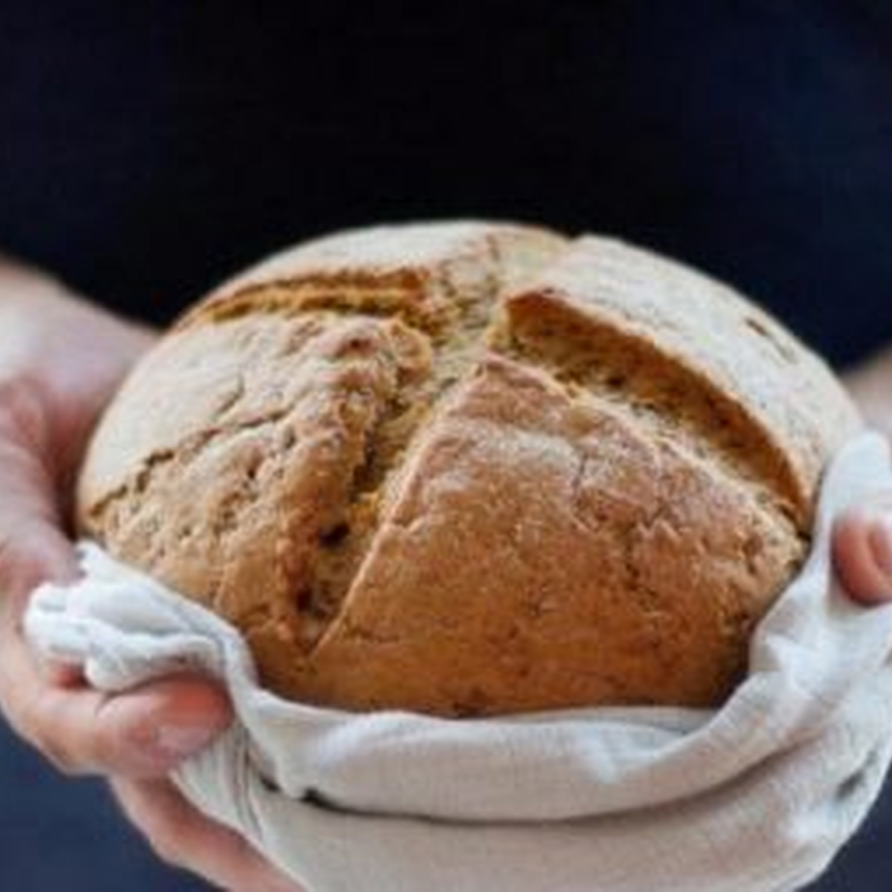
Depth estimate for the round bread loaf, please. Answer in inches. Format: JSON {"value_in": 38.7}
Depth estimate for the spot at (229,362), please. Answer in inches. Format: JSON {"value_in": 40.9}
Depth estimate for the spot at (404,75), please. Answer in inches. Format: JSON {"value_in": 48.0}
Depth estimate for the spot at (365,299), please. Answer in inches. Format: JSON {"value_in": 41.3}
Depth estimate for the spot at (564,704), please. Answer in inches. Format: JSON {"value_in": 38.2}
